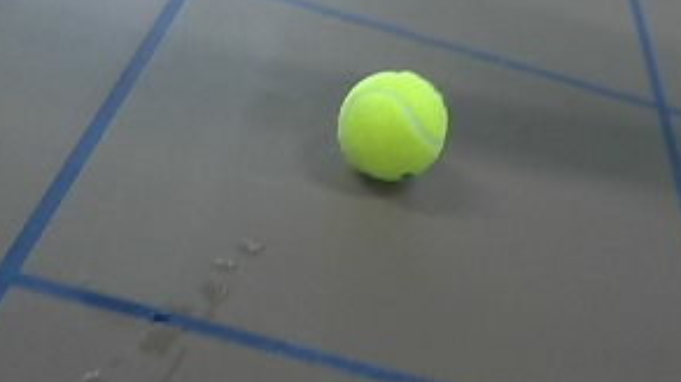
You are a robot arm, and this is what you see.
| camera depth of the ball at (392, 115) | 65 centimeters |
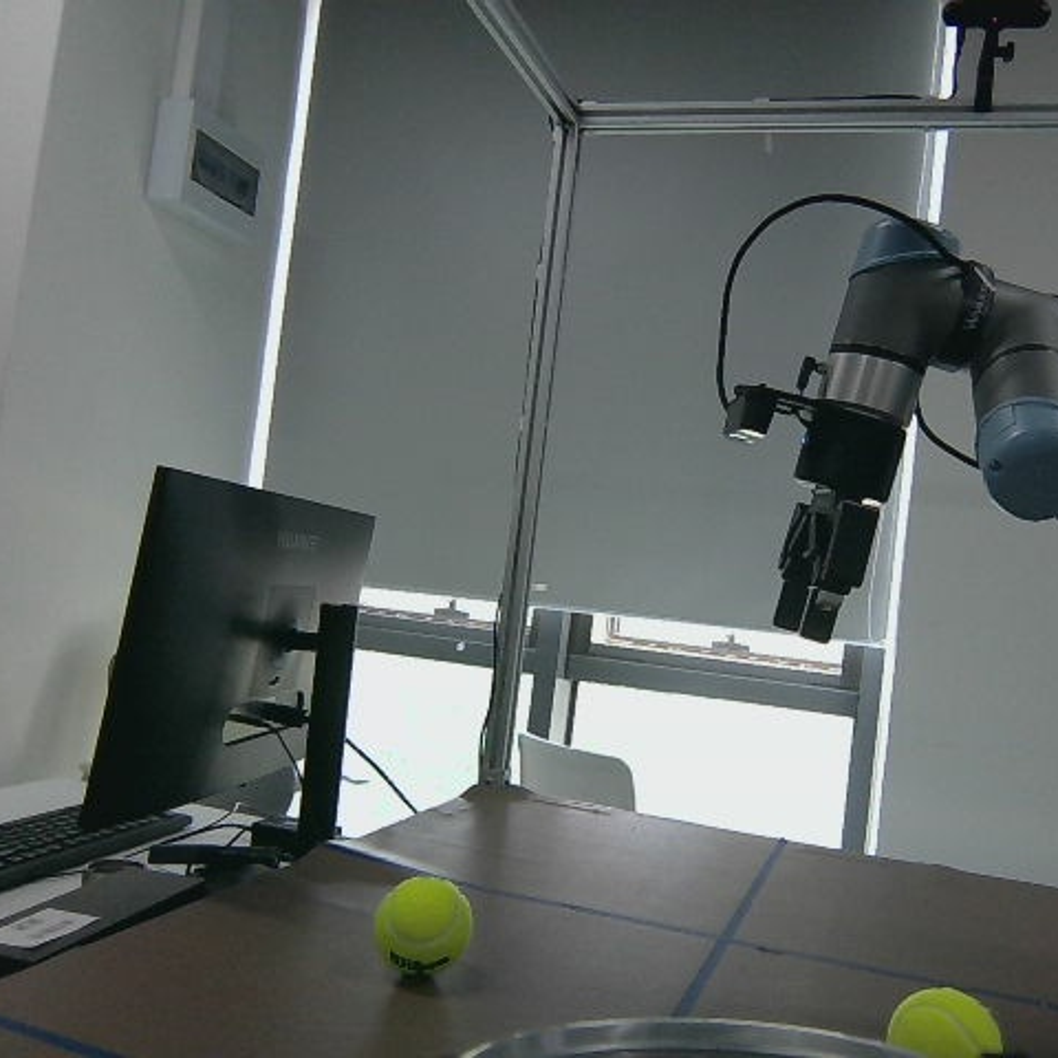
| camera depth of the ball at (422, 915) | 71 centimeters |
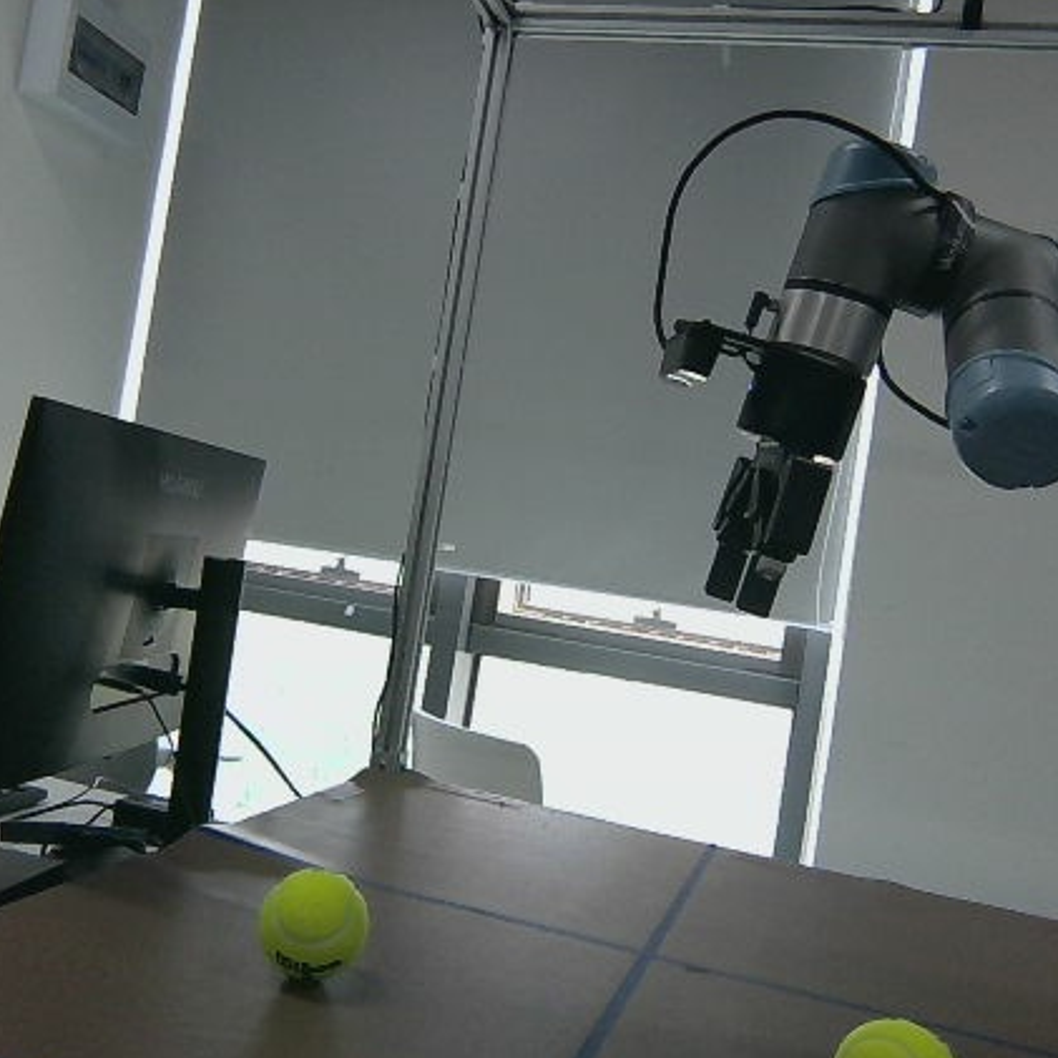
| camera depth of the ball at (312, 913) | 72 centimeters |
